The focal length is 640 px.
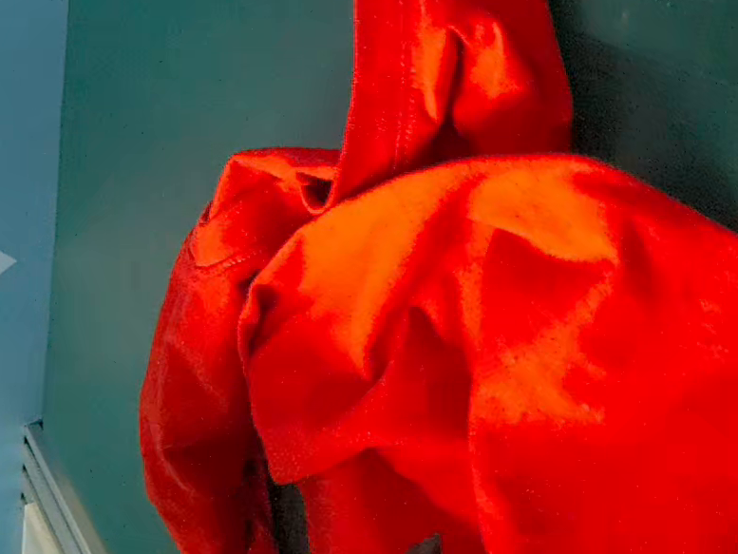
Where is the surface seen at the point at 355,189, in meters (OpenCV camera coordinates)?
(-0.002, -0.026, 0.213)

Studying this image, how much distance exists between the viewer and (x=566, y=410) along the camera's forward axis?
0.168m

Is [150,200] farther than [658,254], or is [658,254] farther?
[150,200]

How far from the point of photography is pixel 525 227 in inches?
6.77

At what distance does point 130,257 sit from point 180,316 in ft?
0.812

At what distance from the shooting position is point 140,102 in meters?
0.496

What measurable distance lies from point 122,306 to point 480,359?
406 mm

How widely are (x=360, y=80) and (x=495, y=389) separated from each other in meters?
0.099

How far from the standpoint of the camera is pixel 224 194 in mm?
271

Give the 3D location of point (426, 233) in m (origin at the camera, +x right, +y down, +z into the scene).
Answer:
(0.018, -0.012, 0.196)

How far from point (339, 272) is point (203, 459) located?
0.454ft

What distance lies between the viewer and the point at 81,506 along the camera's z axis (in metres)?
0.657

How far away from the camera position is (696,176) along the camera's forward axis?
6.24 inches

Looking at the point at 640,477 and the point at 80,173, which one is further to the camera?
the point at 80,173

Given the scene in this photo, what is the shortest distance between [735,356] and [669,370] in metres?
0.017

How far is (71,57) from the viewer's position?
0.615m

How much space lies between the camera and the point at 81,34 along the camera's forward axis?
0.589 metres

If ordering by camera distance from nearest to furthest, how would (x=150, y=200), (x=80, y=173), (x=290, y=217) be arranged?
1. (x=290, y=217)
2. (x=150, y=200)
3. (x=80, y=173)

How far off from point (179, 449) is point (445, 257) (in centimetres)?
17.3

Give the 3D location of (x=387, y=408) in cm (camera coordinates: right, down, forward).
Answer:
(0.8, 3.9, 22.1)

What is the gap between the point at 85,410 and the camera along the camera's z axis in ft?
2.073

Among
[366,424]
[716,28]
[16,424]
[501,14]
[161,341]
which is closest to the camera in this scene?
[716,28]
